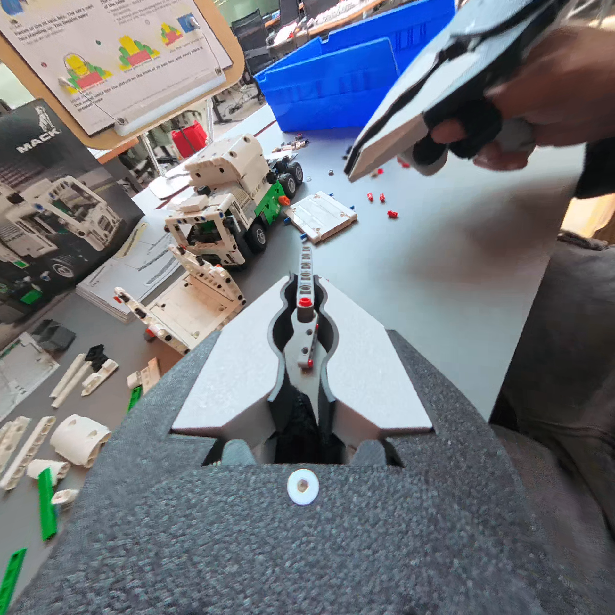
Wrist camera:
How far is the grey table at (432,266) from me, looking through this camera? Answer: 213 mm
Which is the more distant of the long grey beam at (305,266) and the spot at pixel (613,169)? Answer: The spot at pixel (613,169)
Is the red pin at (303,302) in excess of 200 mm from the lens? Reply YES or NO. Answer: NO
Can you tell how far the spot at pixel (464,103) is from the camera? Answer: 169 mm
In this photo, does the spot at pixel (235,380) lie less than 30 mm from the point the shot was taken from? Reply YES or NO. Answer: NO
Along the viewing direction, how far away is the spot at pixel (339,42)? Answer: 541 mm
